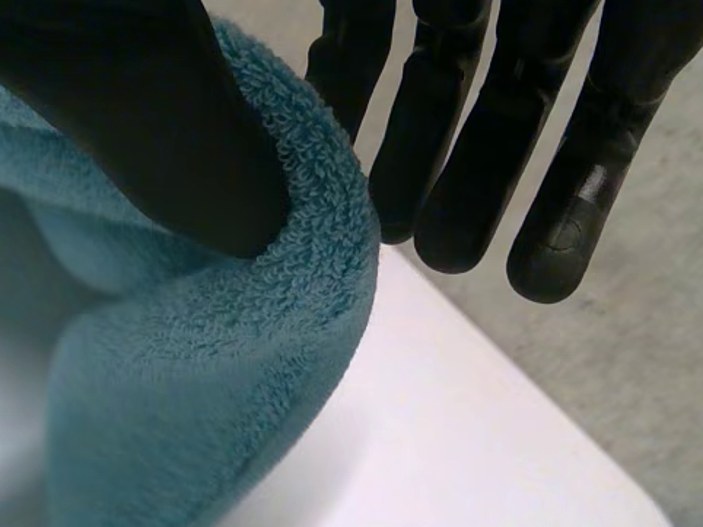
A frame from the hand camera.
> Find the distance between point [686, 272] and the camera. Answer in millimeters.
That's 577 mm.
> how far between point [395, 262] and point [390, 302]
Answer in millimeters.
I get 98 mm.
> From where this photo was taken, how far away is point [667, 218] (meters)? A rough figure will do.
Somewhere near 0.58 m.
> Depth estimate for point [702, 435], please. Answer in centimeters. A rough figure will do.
60 cm.
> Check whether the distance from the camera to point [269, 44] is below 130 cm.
yes
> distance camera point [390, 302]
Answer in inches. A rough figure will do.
22 in, roughly.
